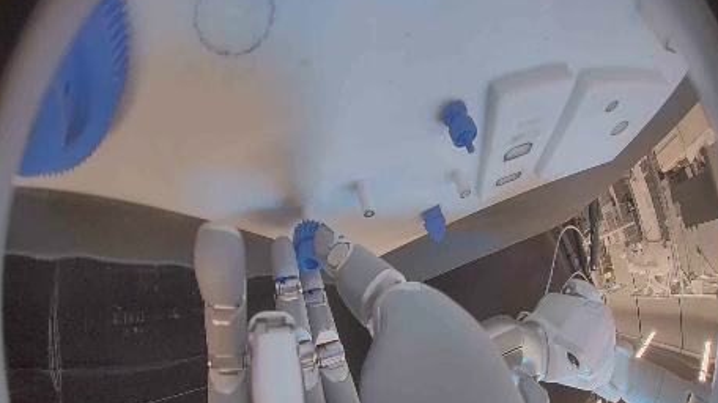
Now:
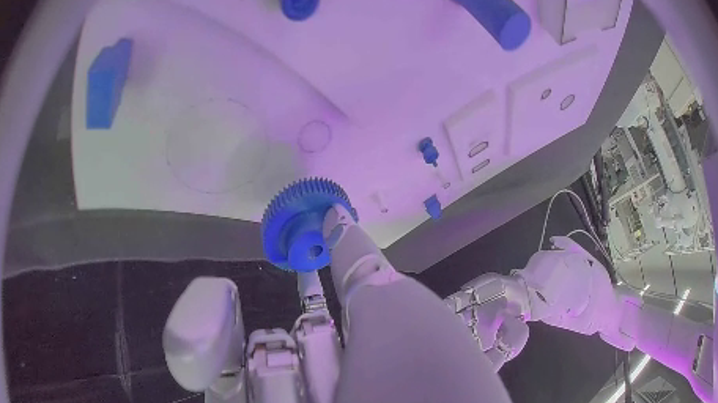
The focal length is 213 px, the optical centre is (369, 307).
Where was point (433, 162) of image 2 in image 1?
[468, 147]
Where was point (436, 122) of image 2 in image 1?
[485, 78]
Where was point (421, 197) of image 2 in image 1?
[422, 204]
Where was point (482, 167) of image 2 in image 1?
[509, 181]
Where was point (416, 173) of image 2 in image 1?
[425, 163]
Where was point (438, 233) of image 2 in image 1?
[426, 254]
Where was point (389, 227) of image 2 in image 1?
[373, 239]
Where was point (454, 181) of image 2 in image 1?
[473, 191]
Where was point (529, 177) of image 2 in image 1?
[540, 206]
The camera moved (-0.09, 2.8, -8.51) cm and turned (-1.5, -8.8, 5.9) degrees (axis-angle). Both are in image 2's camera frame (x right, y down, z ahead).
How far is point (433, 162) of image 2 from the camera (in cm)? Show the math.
Match in image 1: (468, 147)
Lens distortion: too large to triangulate
Depth ≈ 16.3 cm
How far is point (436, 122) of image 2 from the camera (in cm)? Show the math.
Match in image 1: (485, 78)
Lens distortion: too large to triangulate
Depth ≈ 14.2 cm
